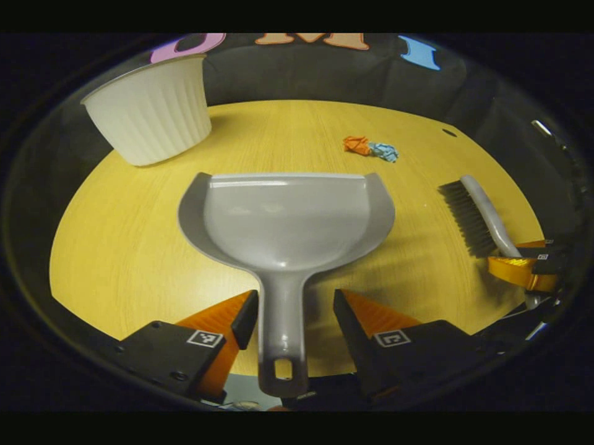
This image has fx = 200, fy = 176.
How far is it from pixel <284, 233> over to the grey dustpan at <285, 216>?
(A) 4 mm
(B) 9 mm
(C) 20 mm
C
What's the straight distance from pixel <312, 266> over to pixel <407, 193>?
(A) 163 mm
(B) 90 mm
A
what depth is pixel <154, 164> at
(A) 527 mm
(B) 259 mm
B
